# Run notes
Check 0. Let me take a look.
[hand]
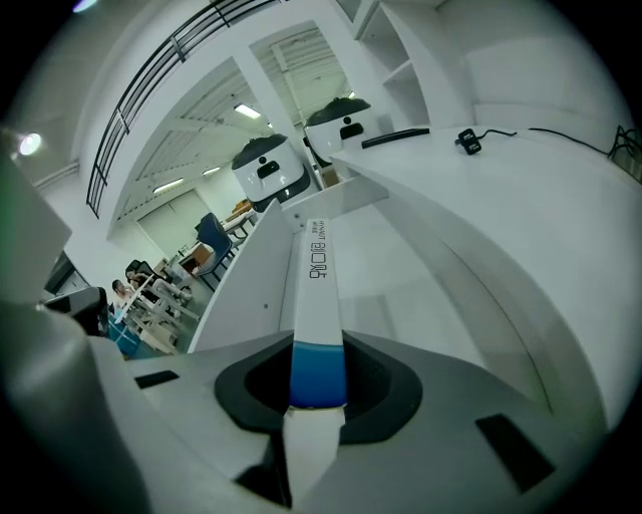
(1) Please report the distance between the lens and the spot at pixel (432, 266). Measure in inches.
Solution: 7.2
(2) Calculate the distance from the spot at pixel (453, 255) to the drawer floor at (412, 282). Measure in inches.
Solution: 3.1
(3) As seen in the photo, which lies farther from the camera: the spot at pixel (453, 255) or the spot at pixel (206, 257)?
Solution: spot at pixel (206, 257)
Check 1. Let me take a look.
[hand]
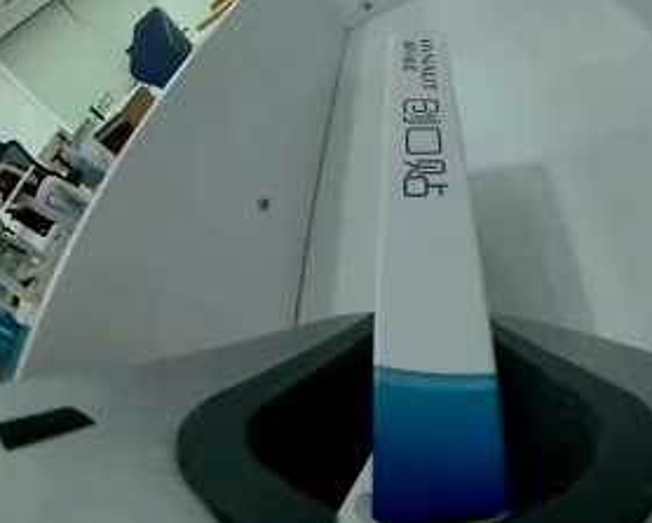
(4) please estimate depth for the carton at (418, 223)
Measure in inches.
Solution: 3.9
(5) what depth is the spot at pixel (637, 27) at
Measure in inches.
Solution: 4.7
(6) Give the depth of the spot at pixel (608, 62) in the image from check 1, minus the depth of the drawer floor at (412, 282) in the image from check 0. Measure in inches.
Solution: -2.1
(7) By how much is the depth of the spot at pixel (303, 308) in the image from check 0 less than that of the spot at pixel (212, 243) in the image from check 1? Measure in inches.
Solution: 2.9
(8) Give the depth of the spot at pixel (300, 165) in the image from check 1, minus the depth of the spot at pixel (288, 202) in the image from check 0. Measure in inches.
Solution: -34.9
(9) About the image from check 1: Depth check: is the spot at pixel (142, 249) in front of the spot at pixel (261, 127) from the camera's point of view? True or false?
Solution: true
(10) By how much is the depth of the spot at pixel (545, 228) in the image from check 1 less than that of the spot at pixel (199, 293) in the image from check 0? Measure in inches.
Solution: 78.9
